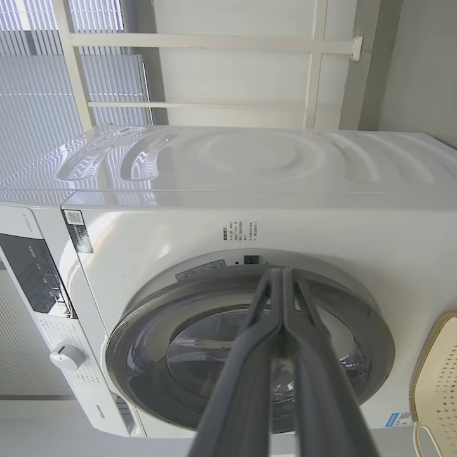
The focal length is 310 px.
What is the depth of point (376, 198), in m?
0.417
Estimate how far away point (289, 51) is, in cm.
100.3
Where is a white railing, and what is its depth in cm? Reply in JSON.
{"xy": [313, 45], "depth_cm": 97.8}
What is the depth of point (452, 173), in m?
0.501
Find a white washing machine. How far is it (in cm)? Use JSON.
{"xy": [144, 224], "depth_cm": 39.0}
